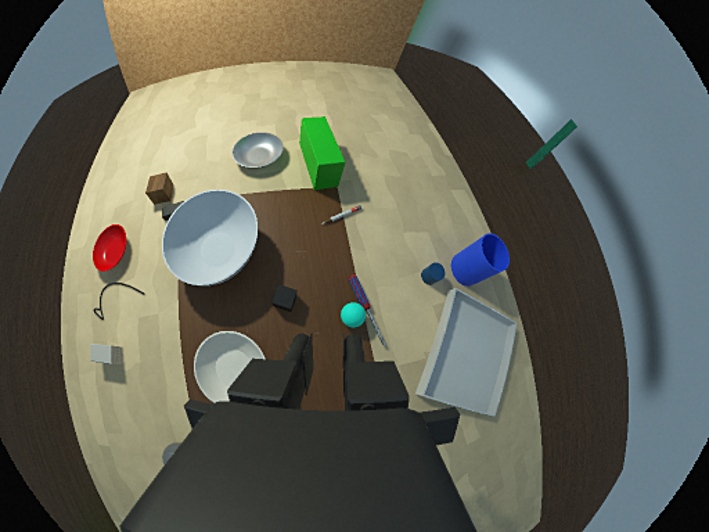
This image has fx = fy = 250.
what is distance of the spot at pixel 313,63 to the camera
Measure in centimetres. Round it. 72 cm
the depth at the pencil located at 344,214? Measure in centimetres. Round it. 49 cm
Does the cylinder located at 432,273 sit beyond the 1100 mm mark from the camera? no
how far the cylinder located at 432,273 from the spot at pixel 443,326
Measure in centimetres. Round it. 11 cm
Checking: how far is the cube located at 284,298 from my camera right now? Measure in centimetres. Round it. 38 cm
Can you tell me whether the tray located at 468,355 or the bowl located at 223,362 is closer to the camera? the bowl
